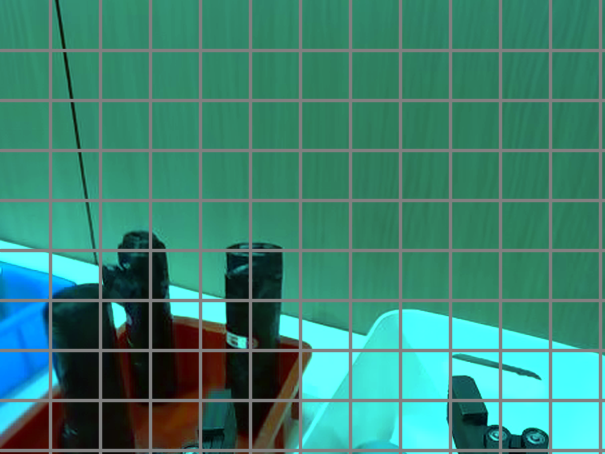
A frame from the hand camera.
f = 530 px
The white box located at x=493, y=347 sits 42.2 centimeters from the camera.
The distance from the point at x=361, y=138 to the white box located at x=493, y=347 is 23.6 centimeters.
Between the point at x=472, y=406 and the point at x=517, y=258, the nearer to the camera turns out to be the point at x=472, y=406.
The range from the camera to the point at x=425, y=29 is 46.4 centimeters.
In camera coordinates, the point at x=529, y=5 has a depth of 42.3 centimeters.
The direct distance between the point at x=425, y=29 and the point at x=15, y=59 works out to 50.4 centimeters.
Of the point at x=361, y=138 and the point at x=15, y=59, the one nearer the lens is the point at x=361, y=138.
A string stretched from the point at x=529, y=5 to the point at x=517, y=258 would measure 23.1 centimeters.
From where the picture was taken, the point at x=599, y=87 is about 42.5 centimeters away.
